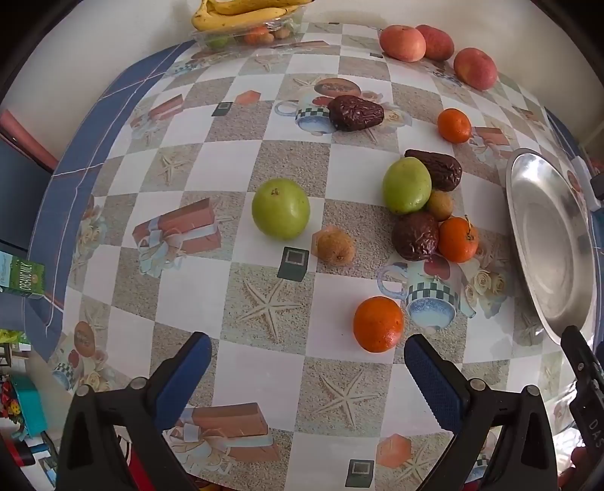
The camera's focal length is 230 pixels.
**Quick one: depth of the spot at (215, 389), in inches? Tell me briefly.**
It's 6.1 inches away.

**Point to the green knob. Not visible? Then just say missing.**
missing

